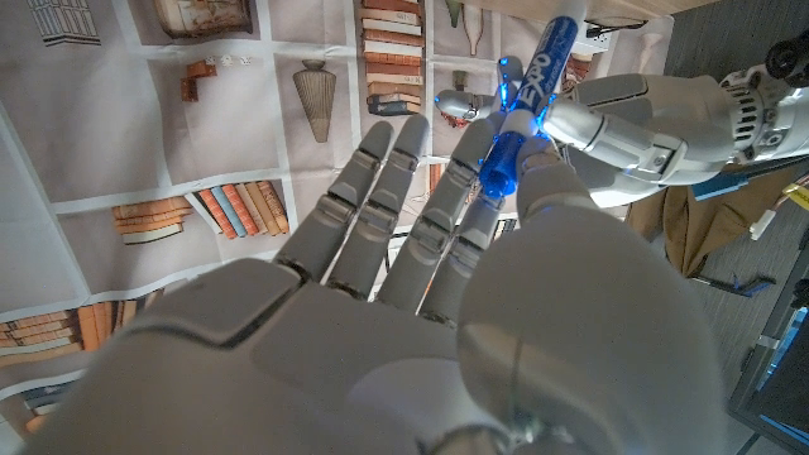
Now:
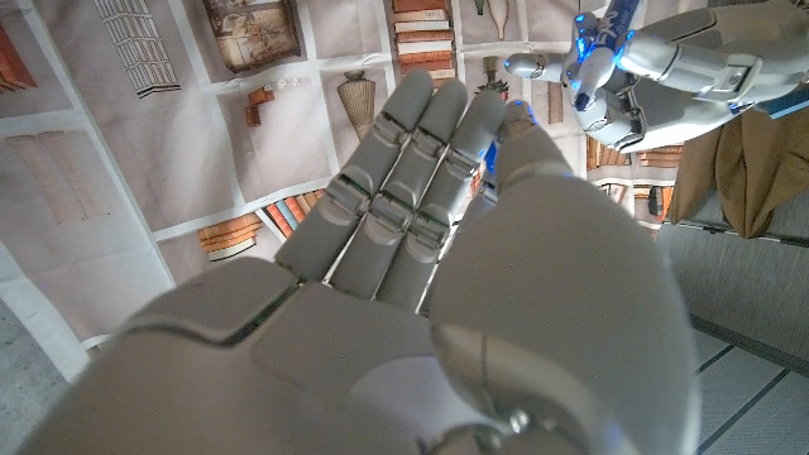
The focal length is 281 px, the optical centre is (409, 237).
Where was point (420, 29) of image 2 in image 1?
[389, 30]
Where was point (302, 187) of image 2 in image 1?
[243, 176]
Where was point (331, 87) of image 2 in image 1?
[286, 73]
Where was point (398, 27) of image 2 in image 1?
[366, 23]
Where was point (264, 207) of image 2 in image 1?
[196, 192]
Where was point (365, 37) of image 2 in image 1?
[329, 26]
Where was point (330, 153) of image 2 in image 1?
[279, 143]
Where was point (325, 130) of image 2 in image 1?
[276, 118]
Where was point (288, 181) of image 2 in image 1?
[227, 167]
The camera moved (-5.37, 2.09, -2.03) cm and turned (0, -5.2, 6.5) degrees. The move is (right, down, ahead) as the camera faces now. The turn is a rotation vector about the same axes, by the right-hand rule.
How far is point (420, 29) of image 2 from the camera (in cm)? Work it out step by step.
In image 1: (389, 30)
Lens distortion: small, but non-square pixels can throw off triangulation
Depth ≈ 58.1 cm
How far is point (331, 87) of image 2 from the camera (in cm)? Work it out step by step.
In image 1: (286, 73)
Lens distortion: small, but non-square pixels can throw off triangulation
Depth ≈ 55.2 cm
